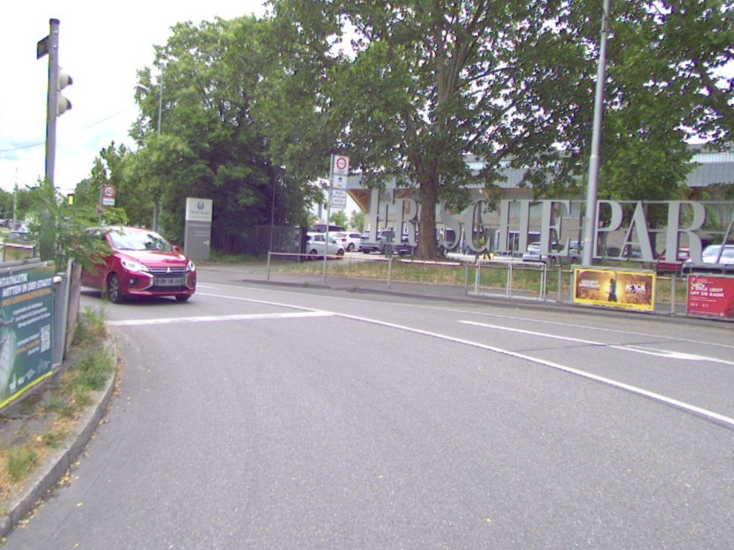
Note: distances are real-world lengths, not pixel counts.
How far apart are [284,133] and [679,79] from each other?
494 inches

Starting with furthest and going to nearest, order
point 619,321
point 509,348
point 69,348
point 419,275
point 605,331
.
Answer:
point 419,275, point 619,321, point 605,331, point 509,348, point 69,348

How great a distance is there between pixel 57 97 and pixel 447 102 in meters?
20.4

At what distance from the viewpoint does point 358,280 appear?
2394 centimetres

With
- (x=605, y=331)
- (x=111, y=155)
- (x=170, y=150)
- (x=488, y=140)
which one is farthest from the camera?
(x=111, y=155)

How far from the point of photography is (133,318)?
36.0 ft

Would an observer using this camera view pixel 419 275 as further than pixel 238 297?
Yes

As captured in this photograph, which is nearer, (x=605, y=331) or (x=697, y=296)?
(x=605, y=331)

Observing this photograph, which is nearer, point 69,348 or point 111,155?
point 69,348

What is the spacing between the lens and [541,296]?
1929 cm

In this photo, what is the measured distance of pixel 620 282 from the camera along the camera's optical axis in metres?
18.2

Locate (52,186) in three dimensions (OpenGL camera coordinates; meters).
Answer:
(-3.45, 0.93, -7.41)

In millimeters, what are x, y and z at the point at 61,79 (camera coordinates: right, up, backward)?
(-3455, 2131, -7599)

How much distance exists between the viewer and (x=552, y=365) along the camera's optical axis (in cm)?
864

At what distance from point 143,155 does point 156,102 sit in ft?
15.0

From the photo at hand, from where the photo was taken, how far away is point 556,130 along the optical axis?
26.9m

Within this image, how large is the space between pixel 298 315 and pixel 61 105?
5.57 m

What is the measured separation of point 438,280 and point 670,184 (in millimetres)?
24338

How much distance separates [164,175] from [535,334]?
1121 inches

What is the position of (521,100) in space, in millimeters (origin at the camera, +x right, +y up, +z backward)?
(5597, 6222, -27232)

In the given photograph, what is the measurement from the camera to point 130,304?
503 inches

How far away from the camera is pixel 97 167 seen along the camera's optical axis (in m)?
46.1

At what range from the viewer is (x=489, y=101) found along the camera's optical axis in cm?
2606
